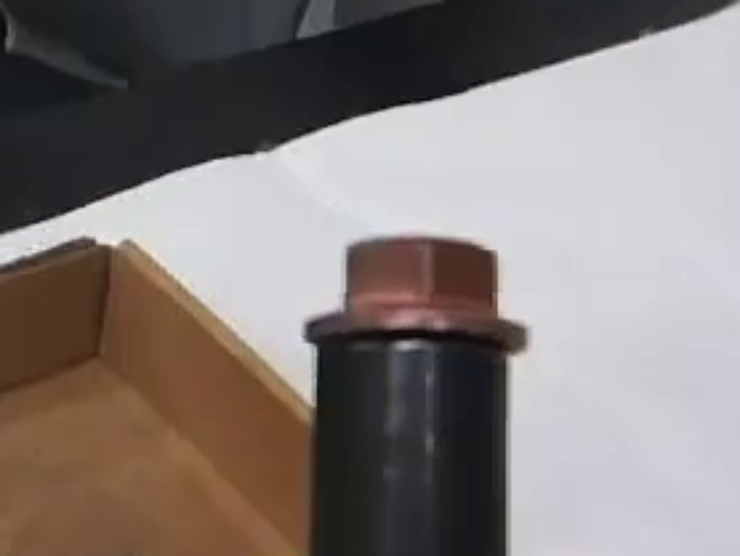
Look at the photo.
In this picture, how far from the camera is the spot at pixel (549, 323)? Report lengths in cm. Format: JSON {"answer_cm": 42.5}
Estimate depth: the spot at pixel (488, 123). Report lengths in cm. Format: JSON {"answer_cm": 52.1}
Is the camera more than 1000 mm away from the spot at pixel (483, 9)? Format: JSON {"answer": false}
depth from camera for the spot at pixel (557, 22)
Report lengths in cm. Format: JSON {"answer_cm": 60.6}
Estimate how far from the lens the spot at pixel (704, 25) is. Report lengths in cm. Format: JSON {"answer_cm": 62.0}
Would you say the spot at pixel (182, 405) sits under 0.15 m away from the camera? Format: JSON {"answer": false}
